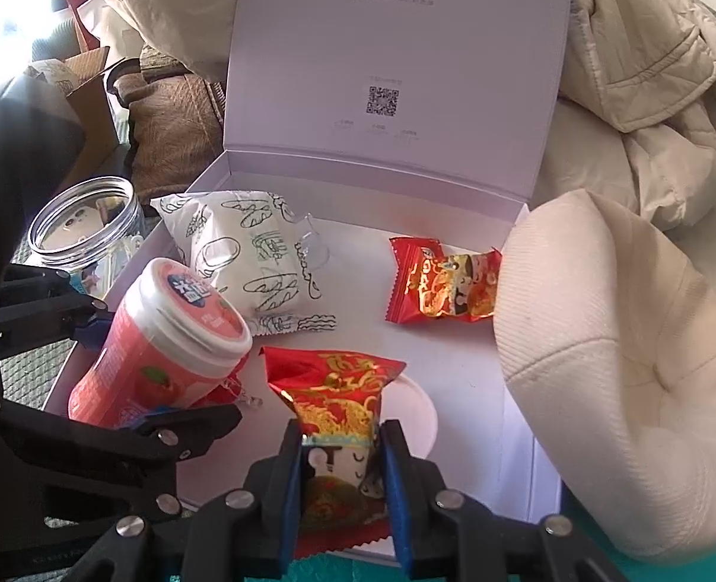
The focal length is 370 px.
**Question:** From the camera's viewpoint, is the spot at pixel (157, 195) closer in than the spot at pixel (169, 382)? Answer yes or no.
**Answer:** No

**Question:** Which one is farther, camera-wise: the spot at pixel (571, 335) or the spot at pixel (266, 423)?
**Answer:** The spot at pixel (266, 423)

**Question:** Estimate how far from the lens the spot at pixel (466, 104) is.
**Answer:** 0.204 m

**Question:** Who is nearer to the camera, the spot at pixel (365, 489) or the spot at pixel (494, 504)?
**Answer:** The spot at pixel (365, 489)

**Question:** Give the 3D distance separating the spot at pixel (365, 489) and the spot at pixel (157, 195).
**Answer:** 0.285 m

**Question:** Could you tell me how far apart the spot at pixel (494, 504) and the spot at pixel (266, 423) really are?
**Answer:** 0.124 m

